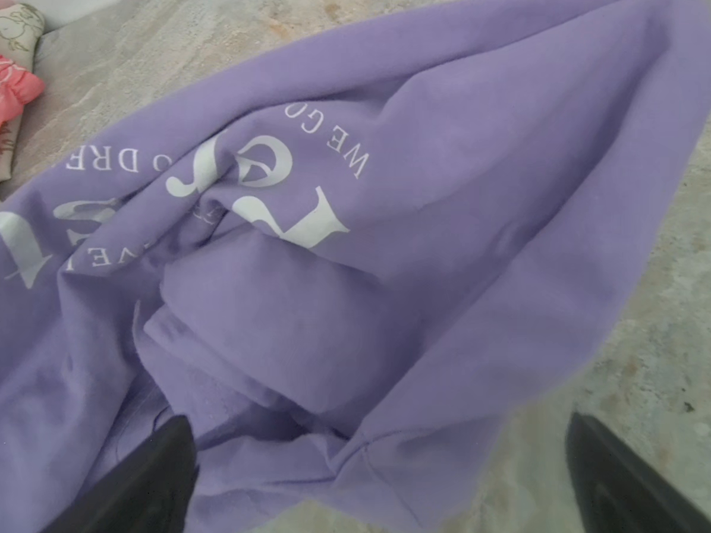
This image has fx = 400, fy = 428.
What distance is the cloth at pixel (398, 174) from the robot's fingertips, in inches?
The straight-line distance between the gripper tips and the cloth at pixel (398, 174) is 3.2 in.

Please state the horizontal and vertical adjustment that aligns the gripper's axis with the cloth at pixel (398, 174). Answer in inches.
To line the gripper up with the cloth at pixel (398, 174) in its own frame, it should move 0.3 in right and 1.3 in up.

